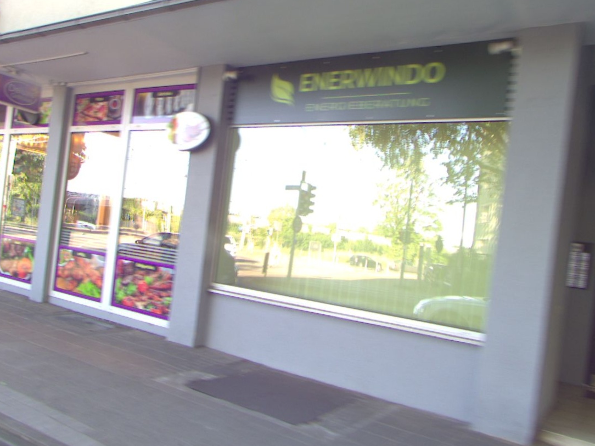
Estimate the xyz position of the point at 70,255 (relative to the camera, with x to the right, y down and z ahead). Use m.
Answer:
(-3.29, 0.46, 7.66)

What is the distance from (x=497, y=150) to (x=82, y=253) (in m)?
5.53

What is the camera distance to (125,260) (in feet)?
23.1

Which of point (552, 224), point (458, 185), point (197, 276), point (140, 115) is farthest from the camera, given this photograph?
point (140, 115)

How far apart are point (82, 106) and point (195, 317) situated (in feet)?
12.2

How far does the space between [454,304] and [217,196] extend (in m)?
2.81

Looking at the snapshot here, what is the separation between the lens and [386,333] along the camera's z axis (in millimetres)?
5070

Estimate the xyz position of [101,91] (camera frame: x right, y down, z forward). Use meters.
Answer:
(-2.77, -1.78, 7.60)

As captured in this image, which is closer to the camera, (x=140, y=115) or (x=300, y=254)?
(x=300, y=254)

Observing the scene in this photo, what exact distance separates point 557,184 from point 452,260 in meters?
1.35

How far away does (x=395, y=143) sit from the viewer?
5.85m

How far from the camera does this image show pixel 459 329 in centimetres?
527

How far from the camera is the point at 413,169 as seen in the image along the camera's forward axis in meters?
5.68

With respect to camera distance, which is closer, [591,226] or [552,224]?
[552,224]

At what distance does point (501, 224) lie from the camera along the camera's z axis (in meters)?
4.89

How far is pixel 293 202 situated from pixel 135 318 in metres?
2.49

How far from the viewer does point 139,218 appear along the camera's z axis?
1216 centimetres

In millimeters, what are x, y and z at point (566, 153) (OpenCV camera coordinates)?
(2043, -508, 4286)

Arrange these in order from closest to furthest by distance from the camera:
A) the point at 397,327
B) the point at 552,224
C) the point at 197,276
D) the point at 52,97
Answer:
the point at 552,224
the point at 397,327
the point at 197,276
the point at 52,97

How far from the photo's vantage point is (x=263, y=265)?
6603 millimetres

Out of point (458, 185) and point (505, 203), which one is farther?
point (458, 185)

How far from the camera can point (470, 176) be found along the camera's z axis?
17.7ft

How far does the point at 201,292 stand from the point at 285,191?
59.6 inches
